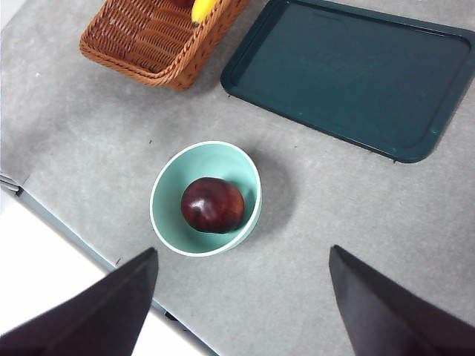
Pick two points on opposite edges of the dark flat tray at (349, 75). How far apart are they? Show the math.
Real size ~ 27.2 cm
Opposite edges: (253, 25), (457, 105)
Size in pixels = sqrt((457 - 253)**2 + (105 - 25)**2) = 219 px
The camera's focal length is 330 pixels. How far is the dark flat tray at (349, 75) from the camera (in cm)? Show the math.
Depth = focal length * real size / size in pixels = 330 * 27.2 / 219 = 41.0 cm
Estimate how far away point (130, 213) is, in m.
0.42
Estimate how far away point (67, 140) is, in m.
0.50
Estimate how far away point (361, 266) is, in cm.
10.2
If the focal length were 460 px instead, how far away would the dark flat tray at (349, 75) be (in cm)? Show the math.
Depth = focal length * real size / size in pixels = 460 * 27.2 / 219 = 57.1 cm
